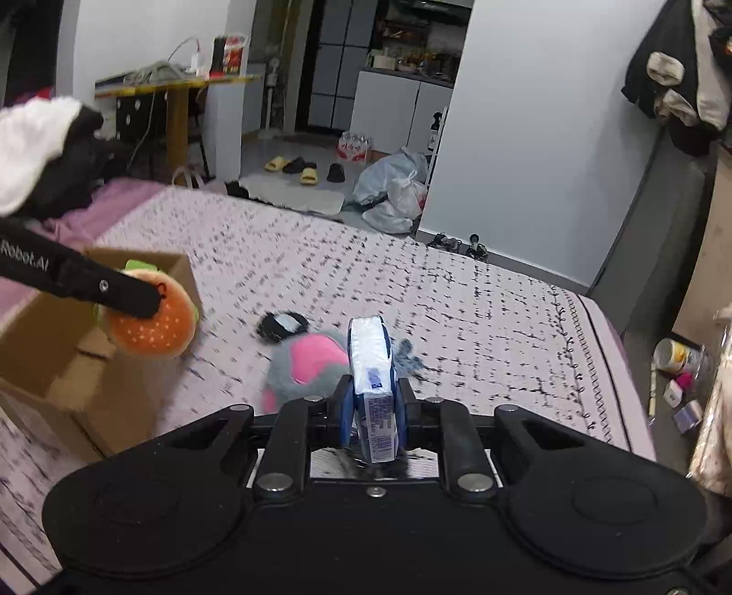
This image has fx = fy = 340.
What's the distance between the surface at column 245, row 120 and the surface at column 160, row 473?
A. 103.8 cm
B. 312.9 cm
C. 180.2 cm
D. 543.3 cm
B
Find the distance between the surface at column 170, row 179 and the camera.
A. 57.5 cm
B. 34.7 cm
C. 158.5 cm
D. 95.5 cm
D
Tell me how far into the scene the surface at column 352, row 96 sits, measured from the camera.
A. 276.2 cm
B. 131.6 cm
A
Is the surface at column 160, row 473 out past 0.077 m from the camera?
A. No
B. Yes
A
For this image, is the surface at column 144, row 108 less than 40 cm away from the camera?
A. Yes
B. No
B
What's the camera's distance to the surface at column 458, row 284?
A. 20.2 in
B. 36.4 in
A
